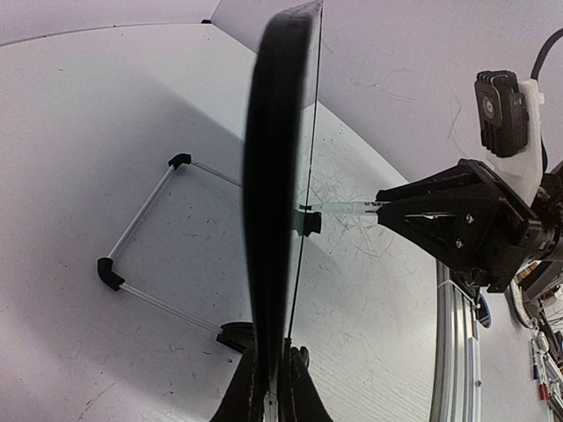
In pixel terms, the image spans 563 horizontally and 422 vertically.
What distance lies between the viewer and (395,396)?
25.0 centimetres

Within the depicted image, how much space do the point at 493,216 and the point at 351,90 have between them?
0.55m

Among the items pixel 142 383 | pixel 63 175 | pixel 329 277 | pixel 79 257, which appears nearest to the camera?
pixel 142 383

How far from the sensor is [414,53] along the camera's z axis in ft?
1.78

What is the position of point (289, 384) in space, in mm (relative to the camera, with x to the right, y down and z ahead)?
(4, 48, 70)

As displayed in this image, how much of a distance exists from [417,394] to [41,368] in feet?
1.16

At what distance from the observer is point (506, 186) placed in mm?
170

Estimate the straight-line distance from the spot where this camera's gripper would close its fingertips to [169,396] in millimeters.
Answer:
122

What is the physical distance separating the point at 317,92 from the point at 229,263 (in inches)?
21.59

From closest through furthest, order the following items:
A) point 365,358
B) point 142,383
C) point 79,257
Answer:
point 142,383 < point 79,257 < point 365,358

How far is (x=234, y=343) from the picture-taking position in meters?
0.21

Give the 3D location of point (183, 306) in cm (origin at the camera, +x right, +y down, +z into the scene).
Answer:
(-6.9, 7.6, 21.1)

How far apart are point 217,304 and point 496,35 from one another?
71.0 centimetres

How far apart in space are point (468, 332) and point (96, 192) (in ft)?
1.74

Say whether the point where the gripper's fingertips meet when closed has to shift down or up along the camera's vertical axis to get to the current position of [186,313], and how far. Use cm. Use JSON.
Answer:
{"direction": "down", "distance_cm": 2.9}

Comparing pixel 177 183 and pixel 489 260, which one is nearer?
pixel 489 260

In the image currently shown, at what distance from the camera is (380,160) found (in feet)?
2.06

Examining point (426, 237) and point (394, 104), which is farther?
point (394, 104)

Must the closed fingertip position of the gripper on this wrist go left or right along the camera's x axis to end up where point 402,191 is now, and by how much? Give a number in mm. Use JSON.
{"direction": "right", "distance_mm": 93}

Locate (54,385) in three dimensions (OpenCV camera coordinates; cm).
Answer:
(-13.4, 11.0, 12.5)

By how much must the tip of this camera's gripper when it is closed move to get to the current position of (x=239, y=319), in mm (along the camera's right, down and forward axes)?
(-28, 40, 135)

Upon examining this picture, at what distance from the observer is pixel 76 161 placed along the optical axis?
0.23 metres

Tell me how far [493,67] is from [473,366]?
579mm

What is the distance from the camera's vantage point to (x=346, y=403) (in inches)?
8.68

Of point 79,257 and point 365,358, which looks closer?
point 79,257

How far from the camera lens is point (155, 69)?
1.299ft

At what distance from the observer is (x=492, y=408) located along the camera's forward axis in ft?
0.99
